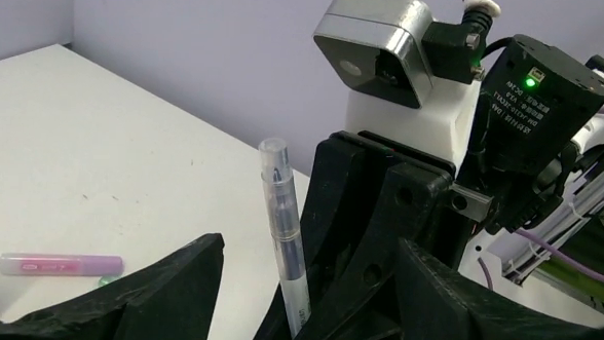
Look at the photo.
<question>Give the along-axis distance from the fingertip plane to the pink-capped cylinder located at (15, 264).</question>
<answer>134 millimetres from the fingertips.</answer>
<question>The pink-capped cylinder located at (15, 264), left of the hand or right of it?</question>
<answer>Left, I think.</answer>
